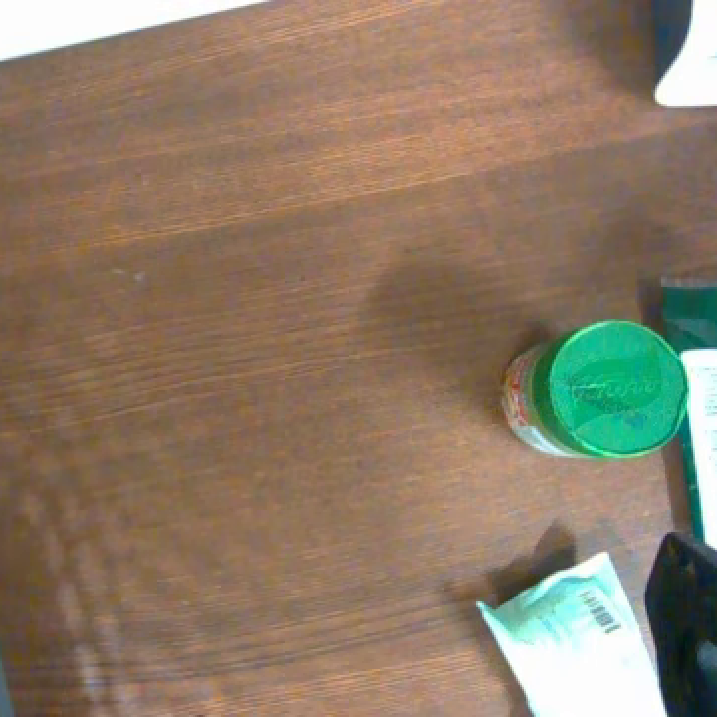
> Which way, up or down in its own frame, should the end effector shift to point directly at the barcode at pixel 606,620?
down
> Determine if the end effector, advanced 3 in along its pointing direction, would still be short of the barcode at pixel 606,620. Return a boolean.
true
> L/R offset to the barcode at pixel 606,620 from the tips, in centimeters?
17.0 cm right
